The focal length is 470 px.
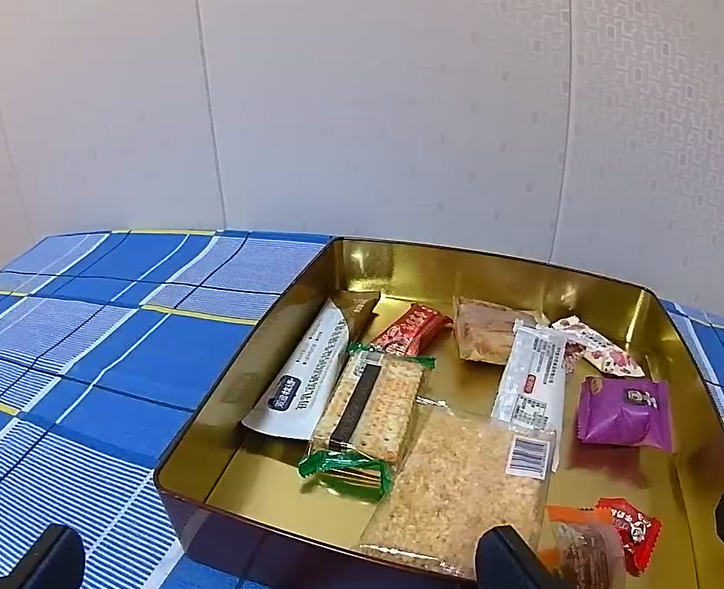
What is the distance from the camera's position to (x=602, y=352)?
307 millimetres

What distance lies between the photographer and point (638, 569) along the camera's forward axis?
0.17 m

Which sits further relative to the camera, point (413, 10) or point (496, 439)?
point (413, 10)

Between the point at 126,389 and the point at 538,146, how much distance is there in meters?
0.44

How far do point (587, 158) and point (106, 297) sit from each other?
0.51 metres

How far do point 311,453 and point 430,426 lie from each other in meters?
0.07

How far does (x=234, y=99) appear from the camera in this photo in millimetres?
498

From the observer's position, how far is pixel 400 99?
0.46 m

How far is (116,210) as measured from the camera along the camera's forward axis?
0.60m

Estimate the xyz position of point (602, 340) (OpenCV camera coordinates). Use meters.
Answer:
(0.183, 0.026, 0.321)

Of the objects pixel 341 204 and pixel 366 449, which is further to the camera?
pixel 341 204

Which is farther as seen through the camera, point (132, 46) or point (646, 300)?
point (132, 46)

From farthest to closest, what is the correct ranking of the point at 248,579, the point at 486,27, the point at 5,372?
the point at 486,27 → the point at 5,372 → the point at 248,579

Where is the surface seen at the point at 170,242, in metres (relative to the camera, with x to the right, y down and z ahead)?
(-0.225, -0.068, 0.529)

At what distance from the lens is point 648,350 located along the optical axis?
33.1cm

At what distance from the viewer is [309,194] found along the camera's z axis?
53.5cm

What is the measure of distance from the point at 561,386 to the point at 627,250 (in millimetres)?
295

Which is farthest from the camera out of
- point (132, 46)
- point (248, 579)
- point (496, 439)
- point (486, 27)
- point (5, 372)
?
point (132, 46)

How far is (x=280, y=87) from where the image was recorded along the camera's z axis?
1.584ft

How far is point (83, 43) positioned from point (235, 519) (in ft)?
2.05

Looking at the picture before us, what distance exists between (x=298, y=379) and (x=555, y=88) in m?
0.38

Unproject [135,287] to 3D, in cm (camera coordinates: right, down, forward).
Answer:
(-22.5, -1.3, 43.3)

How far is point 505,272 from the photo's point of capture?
1.229ft
